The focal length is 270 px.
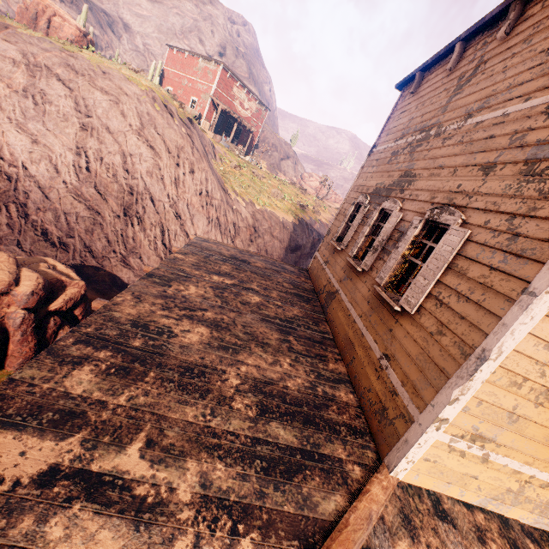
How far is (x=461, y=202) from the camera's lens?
4.11 metres

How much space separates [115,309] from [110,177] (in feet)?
36.3

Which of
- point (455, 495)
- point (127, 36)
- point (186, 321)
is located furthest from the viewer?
point (127, 36)

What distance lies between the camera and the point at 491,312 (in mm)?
2943

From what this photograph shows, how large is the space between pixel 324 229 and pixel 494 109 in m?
23.8

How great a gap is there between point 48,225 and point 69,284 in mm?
4940

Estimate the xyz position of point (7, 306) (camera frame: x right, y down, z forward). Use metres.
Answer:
(-6.29, 0.76, 6.46)

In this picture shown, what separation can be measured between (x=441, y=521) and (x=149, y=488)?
3.20m

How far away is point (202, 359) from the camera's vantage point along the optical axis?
411 centimetres

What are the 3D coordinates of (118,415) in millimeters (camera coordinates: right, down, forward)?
(-1654, 1499, 2916)

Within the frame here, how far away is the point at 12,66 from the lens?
12367mm

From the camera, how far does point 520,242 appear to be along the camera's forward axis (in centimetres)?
297

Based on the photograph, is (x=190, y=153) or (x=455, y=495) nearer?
(x=455, y=495)

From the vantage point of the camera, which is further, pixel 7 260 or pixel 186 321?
pixel 7 260

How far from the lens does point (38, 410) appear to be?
2.70 meters

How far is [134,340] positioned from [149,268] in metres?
2.91

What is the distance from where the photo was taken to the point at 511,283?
9.43ft

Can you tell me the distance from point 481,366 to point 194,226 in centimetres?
1480

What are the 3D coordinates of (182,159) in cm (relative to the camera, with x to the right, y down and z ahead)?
(-506, -628, 1505)

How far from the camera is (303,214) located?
2548 cm

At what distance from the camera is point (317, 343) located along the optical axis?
18.7 feet

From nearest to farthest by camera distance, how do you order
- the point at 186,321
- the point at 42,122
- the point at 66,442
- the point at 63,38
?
the point at 66,442, the point at 186,321, the point at 42,122, the point at 63,38

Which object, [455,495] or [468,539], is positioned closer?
[468,539]
